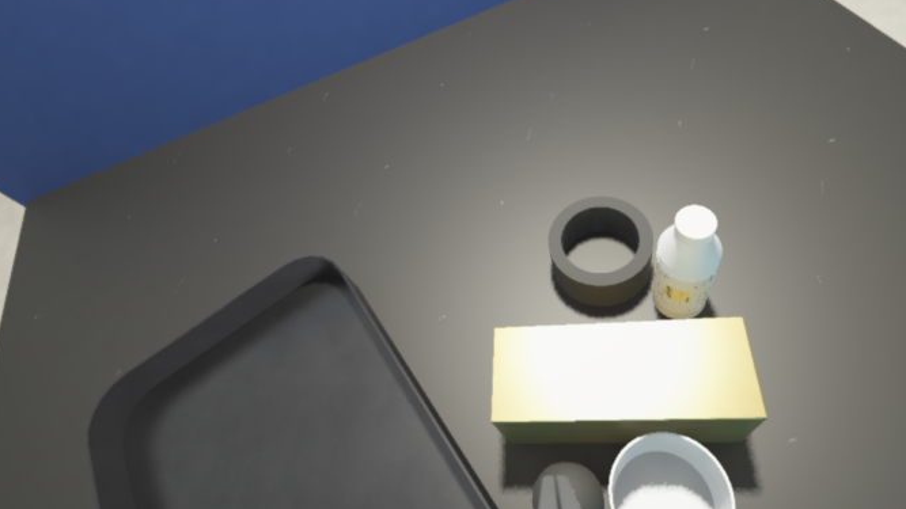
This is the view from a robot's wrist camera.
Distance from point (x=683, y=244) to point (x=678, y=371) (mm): 97 mm
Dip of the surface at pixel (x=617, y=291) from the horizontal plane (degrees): 90°
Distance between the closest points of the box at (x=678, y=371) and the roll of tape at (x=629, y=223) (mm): 53 mm
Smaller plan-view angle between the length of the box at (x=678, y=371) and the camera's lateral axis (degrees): 4°
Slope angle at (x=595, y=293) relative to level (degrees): 90°
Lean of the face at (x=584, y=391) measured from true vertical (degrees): 90°
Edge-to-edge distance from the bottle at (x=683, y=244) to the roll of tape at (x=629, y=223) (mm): 8 mm
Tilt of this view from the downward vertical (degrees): 34°
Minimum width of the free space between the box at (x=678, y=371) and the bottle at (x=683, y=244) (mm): 36 mm
